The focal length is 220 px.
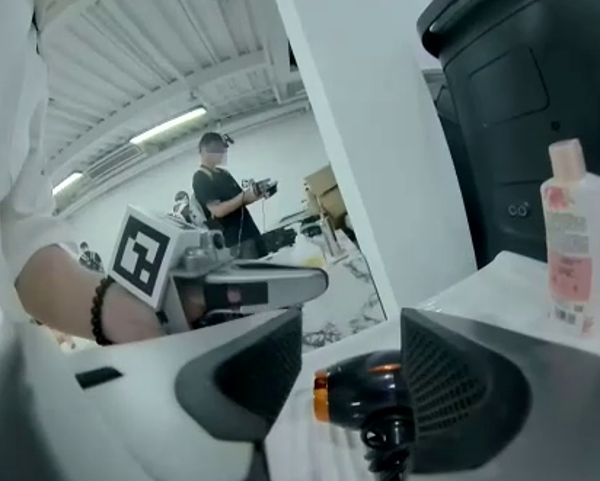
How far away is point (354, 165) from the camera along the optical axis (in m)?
0.408

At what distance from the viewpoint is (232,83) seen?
277.4 cm

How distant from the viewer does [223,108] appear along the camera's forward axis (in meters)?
3.310

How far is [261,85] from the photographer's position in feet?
9.920

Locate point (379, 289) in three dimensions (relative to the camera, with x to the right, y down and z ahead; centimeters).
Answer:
(22.2, 14.5, 60.5)

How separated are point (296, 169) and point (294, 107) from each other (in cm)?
107.7

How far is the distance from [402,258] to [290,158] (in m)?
3.385

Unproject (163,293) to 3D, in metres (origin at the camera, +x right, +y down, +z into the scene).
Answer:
(-0.110, 0.044, 0.172)

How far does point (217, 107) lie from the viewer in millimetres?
3206

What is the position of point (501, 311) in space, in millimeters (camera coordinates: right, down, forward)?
(275, 113, 228)

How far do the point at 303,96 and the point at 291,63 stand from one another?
2.896ft

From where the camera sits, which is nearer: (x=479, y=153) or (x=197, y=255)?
(x=197, y=255)

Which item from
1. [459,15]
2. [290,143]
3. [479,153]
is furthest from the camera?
[290,143]

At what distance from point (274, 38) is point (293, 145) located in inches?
69.88

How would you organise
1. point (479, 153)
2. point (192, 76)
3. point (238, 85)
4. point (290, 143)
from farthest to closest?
1. point (290, 143)
2. point (238, 85)
3. point (192, 76)
4. point (479, 153)

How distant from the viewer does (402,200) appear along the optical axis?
0.423 metres

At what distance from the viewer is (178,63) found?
204.3cm

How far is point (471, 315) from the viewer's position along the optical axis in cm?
25.5

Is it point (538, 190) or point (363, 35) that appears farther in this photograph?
point (363, 35)

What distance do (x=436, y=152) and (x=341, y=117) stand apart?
229 mm

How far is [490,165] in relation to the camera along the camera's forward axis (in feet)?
1.191

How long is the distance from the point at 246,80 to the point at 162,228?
11.752ft

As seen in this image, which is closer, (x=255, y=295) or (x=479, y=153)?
(x=255, y=295)
